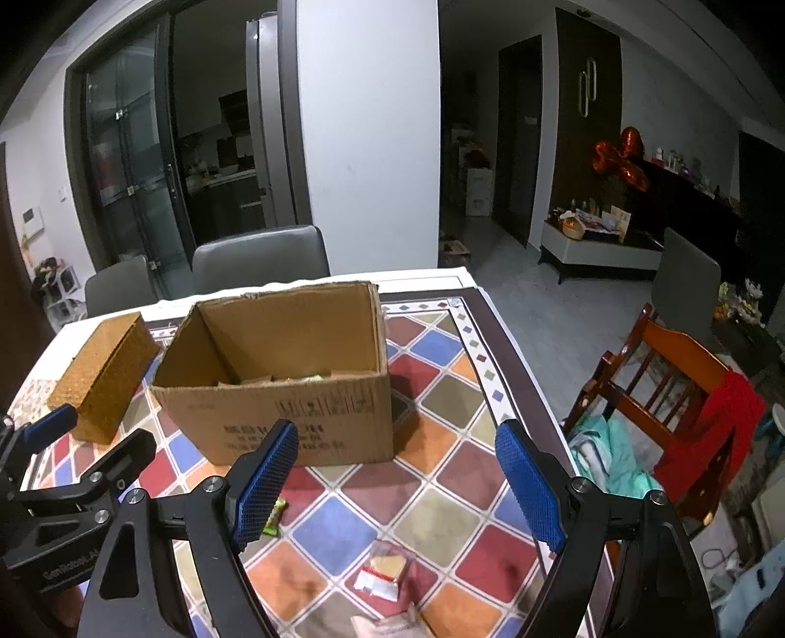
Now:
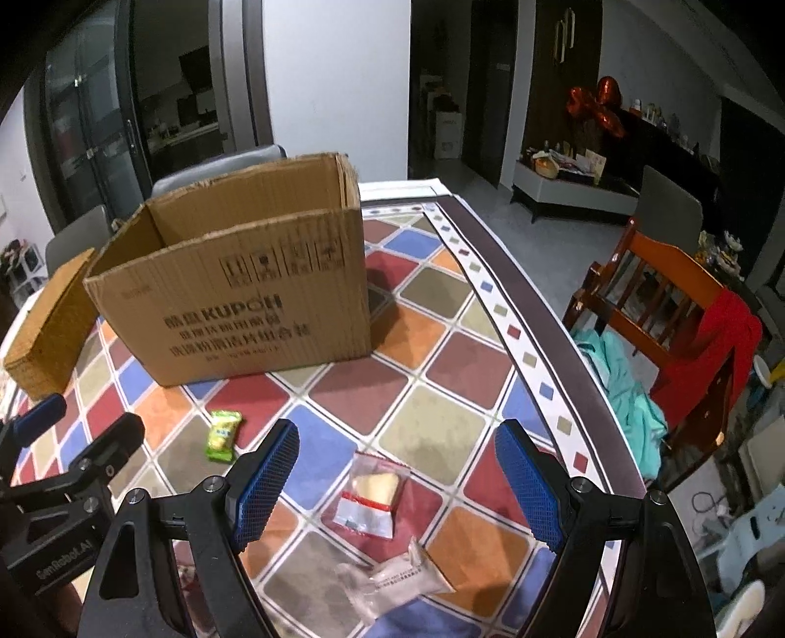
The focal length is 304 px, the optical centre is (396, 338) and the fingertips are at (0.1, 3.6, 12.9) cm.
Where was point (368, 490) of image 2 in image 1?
[382, 566]
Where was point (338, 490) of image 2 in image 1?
[359, 564]
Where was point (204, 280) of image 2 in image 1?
[260, 410]
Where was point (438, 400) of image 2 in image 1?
[444, 501]
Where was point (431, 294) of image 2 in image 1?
[448, 403]
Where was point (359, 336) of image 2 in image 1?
[384, 449]
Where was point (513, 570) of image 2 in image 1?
[487, 631]
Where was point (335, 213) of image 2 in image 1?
[367, 379]
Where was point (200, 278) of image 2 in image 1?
[257, 408]
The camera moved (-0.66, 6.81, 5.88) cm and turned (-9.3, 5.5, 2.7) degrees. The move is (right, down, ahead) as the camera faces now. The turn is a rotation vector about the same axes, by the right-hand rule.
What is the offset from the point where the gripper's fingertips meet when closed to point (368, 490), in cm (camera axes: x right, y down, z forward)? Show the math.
Same point in image 1: (382, 566)
Lens distortion: too large to triangulate
Estimated depth ≈ 18.9 cm
Right of the camera ≈ -1.9 cm
Down from the camera ≈ 10.4 cm
Offset = (right, down, depth) - fingertips = (-1.9, 10.4, 18.9) - (0.1, 3.6, 12.9) = (-2.0, 6.8, 6.0) cm
If I closed now, would that point be between the fingertips? no
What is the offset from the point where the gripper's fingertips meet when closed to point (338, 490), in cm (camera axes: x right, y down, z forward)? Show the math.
Same point in image 1: (359, 564)
Lens distortion: too large to triangulate
Estimated depth ≈ 19.8 cm
Right of the camera ≈ -4.3 cm
Down from the camera ≈ 11.1 cm
Offset = (right, down, depth) - fingertips = (-4.3, 11.1, 19.8) - (0.1, 3.6, 12.9) = (-4.4, 7.5, 6.9) cm
If I closed now, would that point be between the fingertips? no
